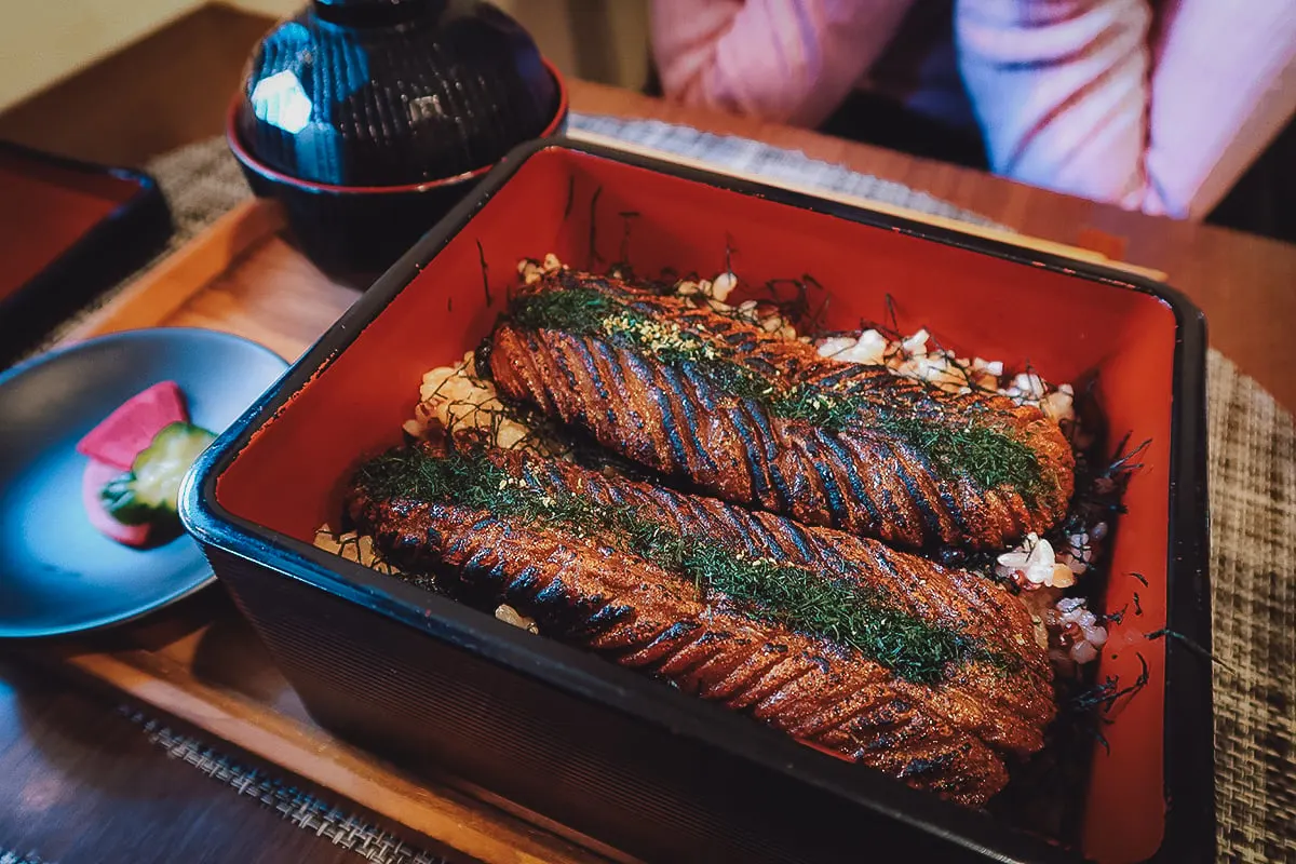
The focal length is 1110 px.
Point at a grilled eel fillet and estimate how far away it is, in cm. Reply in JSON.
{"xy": [725, 631], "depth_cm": 22.8}
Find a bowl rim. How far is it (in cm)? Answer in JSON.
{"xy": [391, 189], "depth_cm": 31.2}
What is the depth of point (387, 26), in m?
0.305
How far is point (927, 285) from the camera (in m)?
0.300
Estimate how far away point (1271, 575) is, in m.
0.295
